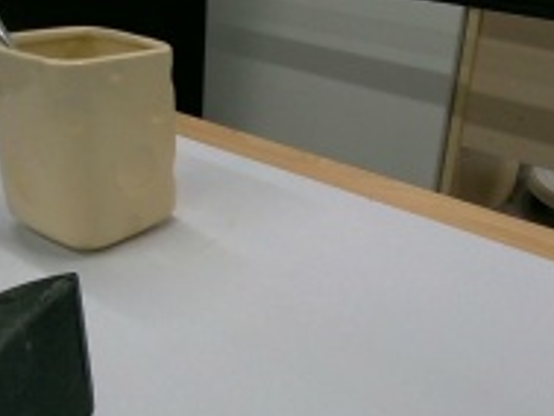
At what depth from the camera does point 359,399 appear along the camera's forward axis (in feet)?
0.873

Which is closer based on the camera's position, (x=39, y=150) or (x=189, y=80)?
(x=39, y=150)

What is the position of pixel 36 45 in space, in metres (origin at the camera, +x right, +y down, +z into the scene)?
(-0.138, -0.093, 0.388)

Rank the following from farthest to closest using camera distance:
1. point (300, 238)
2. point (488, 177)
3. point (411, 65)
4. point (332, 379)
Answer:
point (488, 177) → point (411, 65) → point (300, 238) → point (332, 379)

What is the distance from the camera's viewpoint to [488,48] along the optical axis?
4.637 feet

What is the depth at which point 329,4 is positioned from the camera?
5.250ft

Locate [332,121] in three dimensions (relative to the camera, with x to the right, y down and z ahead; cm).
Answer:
(15.1, -22.5, 169.5)

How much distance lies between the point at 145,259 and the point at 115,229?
0.023 m

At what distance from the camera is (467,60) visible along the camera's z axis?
1441 mm

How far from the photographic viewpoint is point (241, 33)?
1.799m

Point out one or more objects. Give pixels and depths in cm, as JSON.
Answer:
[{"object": "cup", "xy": [80, 133], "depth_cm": 33.7}]

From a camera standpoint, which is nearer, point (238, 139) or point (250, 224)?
point (250, 224)

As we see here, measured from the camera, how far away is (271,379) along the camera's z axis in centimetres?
27.7

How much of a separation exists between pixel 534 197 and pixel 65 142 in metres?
1.895

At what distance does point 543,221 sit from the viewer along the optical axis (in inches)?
75.12

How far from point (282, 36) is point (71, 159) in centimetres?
144.1

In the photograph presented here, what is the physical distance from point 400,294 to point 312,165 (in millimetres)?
252

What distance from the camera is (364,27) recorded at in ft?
5.114
